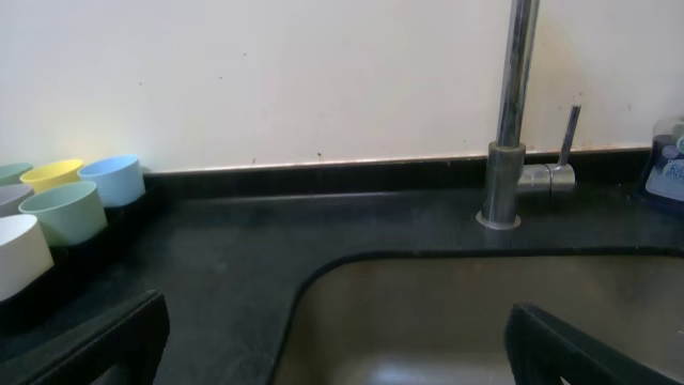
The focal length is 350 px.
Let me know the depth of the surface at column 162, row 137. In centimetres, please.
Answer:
51.0 centimetres
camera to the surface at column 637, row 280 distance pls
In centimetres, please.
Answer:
34.8 centimetres
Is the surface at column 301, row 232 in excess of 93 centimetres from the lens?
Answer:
No
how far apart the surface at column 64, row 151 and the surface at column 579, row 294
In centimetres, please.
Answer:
71.6 centimetres
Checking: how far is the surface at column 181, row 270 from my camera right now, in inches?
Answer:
15.1 inches
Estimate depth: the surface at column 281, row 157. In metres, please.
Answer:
0.506 metres
